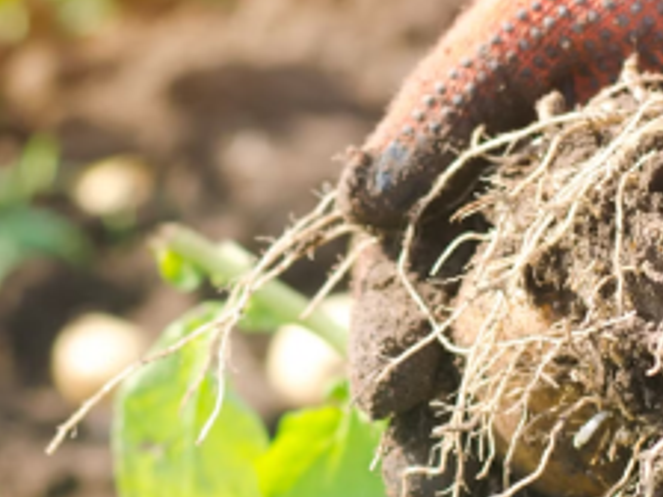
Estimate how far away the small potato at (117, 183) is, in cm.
308.6
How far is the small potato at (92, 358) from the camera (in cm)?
277.1
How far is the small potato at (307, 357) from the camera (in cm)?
262.3
